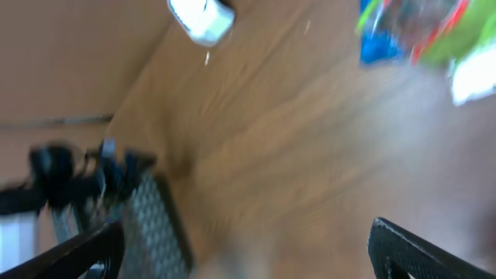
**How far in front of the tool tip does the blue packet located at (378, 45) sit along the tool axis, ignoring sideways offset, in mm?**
Around 296 mm

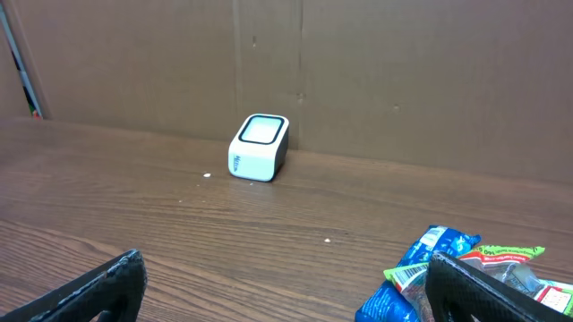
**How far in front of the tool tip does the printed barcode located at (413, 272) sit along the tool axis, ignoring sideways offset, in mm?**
Around 135 mm

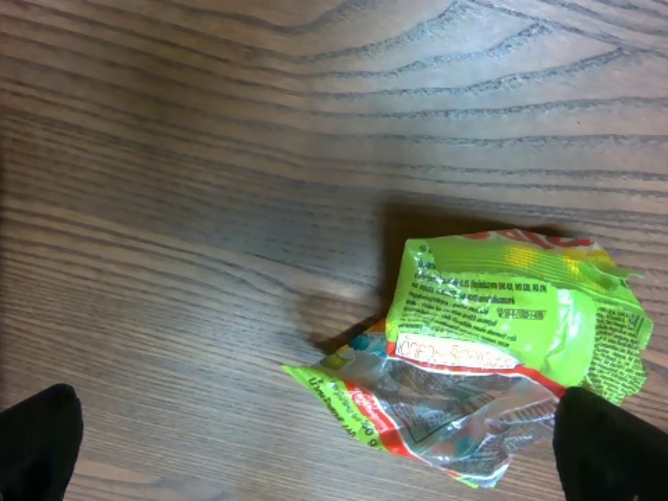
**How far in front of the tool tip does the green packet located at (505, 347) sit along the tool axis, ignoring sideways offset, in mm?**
Around 65 mm

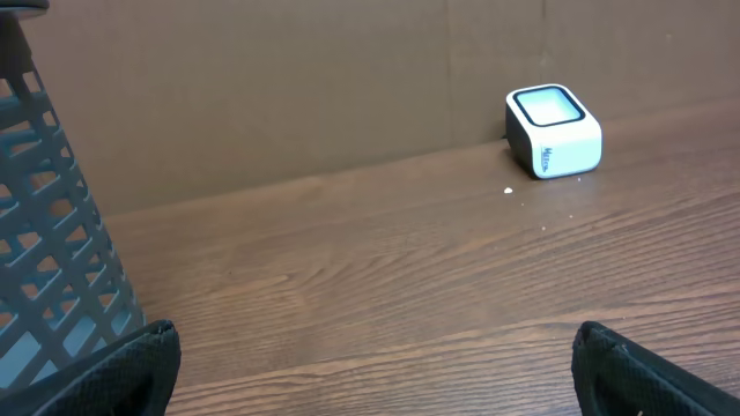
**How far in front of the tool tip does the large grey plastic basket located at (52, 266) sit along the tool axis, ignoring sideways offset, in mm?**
Around 119 mm

